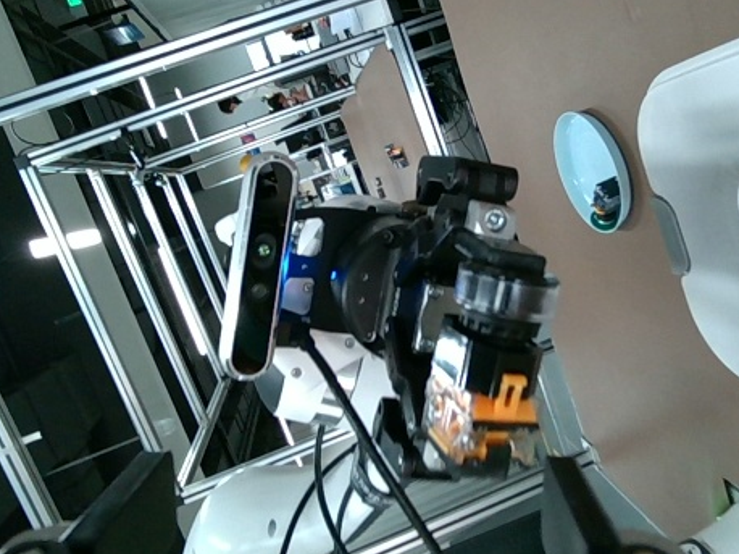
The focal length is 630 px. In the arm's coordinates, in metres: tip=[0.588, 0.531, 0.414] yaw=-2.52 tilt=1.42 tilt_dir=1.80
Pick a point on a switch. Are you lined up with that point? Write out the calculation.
Switch: at (483, 401)
Spot straight below the gripper: right of the picture
Gap right in the picture ≈ -0.004 m
Gap up in the picture ≈ -0.034 m
Picture right, in the arm's axes = (cos(yaw), sin(yaw)) = (cos(-2.52), sin(-2.52)) = (-0.813, -0.582)
Picture up, in the arm's axes = (-sin(yaw), cos(yaw)) = (0.582, -0.813)
Move = gap right * picture right + gap up * picture up = -0.004 * (-0.813, -0.582) + (-0.034) * (0.582, -0.813) = (-0.017, 0.030) m
New position = tip + move = (0.588, 0.531) + (-0.017, 0.030) = (0.571, 0.561) m
Distance to move = sqrt((-0.017)^2 + 0.030^2) = 0.034 m
Lined up (within 0.02 m)? 0.034 >= 0.02, so no
